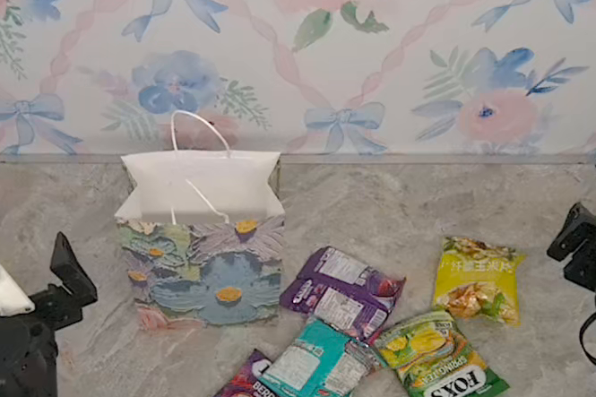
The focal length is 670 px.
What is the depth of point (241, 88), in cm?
115.6
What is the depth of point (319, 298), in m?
1.009
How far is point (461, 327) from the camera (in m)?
1.002
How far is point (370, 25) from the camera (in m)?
1.063
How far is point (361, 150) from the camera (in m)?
1.263
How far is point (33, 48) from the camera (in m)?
1.091
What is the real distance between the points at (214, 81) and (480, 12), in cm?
44.2
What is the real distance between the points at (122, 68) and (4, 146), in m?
0.300
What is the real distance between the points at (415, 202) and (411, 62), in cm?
24.1
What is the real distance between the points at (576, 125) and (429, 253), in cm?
39.2
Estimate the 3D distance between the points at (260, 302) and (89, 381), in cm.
27.1
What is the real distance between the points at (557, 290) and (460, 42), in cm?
42.7
